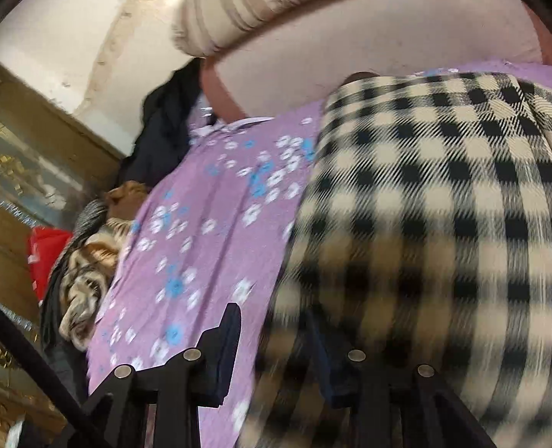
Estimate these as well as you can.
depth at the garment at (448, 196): 9 centimeters
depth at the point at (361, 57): 30 centimeters
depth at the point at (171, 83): 63 centimeters
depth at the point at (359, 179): 13 centimeters
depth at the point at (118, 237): 53 centimeters
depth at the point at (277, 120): 41 centimeters
